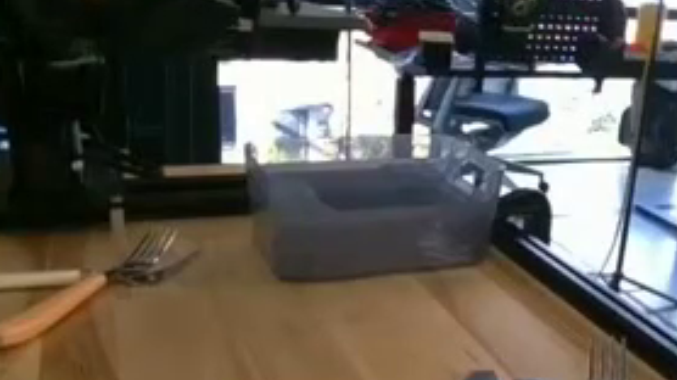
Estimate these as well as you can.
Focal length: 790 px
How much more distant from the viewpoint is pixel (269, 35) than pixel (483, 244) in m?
0.49 m.

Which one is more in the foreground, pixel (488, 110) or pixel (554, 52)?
Pixel (554, 52).

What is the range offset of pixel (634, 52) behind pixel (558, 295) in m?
2.12 m.

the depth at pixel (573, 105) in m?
3.82 m.

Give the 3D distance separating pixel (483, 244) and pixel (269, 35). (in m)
0.59 m.

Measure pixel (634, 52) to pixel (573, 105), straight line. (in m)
1.12 m.

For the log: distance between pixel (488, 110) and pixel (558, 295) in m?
3.08 m.

